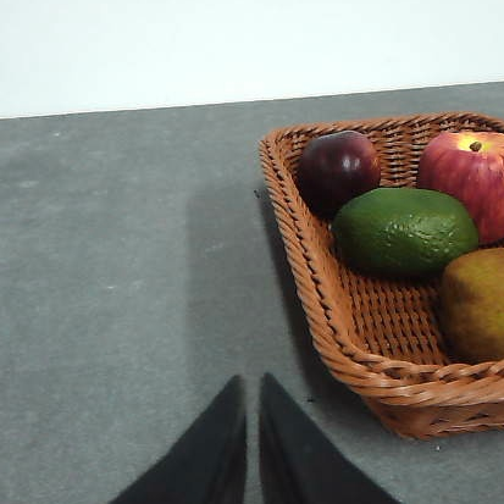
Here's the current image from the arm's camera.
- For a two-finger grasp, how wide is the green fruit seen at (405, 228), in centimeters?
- approximately 5.5 centimeters
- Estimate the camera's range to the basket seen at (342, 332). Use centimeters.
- approximately 22.3 centimeters
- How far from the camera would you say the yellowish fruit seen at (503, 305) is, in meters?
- approximately 0.255 meters
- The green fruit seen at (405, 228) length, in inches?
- approximately 3.3 inches
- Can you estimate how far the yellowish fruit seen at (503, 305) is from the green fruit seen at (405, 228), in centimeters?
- approximately 7.7 centimeters
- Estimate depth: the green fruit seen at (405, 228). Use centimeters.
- approximately 31.6 centimeters
